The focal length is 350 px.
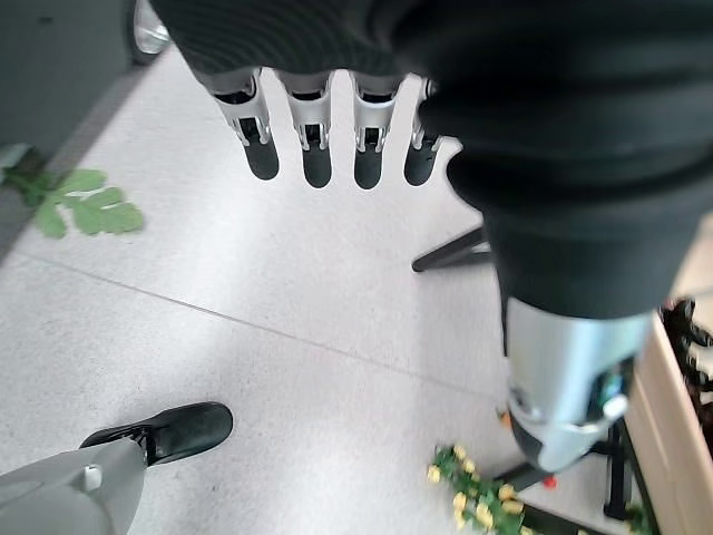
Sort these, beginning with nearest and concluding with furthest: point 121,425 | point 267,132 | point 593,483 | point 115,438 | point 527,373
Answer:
1. point 527,373
2. point 267,132
3. point 115,438
4. point 121,425
5. point 593,483

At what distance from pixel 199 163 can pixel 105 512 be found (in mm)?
642

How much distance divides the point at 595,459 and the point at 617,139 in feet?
3.097

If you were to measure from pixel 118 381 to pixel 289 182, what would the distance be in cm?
49.3

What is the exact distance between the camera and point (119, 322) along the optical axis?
559 millimetres

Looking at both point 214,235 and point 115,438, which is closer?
point 115,438

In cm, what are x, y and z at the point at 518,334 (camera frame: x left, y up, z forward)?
(-3.5, -1.1, 8.1)

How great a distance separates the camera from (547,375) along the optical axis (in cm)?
8.0

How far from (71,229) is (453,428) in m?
0.763

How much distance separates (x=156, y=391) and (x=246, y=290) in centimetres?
21.4

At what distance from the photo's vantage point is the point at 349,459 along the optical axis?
0.589m

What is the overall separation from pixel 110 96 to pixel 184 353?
56.7 cm

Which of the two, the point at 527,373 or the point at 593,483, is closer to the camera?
the point at 527,373

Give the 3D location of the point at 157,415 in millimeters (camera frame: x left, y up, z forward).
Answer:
(302, -186, 513)

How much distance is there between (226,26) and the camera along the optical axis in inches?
2.63

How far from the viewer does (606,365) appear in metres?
0.074

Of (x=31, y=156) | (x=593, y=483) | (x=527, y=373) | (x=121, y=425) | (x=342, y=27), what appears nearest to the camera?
(x=342, y=27)

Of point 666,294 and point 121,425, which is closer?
point 666,294

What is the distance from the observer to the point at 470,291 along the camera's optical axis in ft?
2.679

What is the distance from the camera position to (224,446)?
542 millimetres

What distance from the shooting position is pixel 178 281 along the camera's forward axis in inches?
24.11

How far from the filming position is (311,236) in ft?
2.416

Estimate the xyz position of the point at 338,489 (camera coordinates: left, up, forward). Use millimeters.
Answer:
(43, -327, 567)
